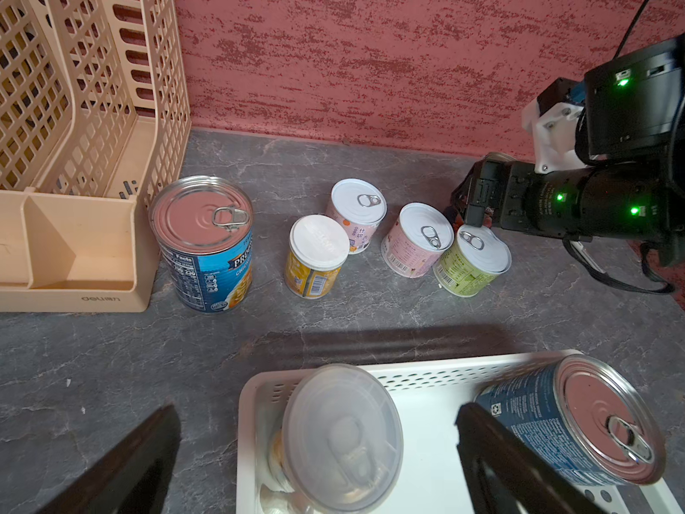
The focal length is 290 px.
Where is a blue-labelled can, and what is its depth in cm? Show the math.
Position in the image: (202, 207)
Edges: (187, 177), (236, 305)
Size in pixels = √((236 − 187)² + (305 − 177)²) = 137 px
True size ≈ 13.0 cm
Depth = focal length × true size ÷ size in pixels = 290 × 13.0 ÷ 137 = 27.5 cm
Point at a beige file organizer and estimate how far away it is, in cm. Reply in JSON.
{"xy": [76, 134], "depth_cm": 30.8}
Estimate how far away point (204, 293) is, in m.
0.280
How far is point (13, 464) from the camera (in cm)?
22.4
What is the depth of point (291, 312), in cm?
34.0
